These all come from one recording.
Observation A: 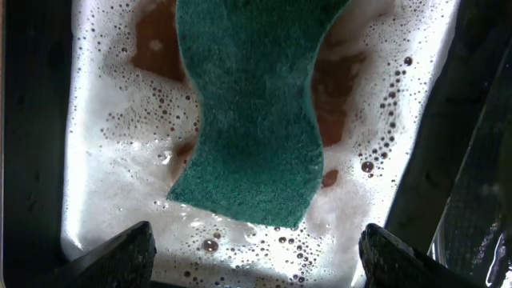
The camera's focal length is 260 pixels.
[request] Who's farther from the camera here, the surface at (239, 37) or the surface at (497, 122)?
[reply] The surface at (497, 122).
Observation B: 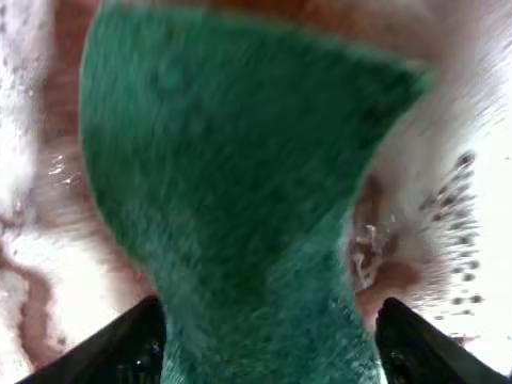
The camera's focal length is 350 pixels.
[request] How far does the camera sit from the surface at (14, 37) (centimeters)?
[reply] About 8.3 cm.
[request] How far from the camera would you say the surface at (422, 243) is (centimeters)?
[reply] About 9.4 cm.
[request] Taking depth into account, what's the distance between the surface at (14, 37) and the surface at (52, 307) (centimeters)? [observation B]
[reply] About 7.0 cm.
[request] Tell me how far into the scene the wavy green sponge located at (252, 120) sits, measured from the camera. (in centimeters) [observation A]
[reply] About 11.2 cm.
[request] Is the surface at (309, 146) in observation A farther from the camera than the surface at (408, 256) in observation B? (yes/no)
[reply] Yes.
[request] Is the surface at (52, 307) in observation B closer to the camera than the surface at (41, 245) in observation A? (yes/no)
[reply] Yes.
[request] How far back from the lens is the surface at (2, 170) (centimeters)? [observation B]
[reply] About 9.0 cm.
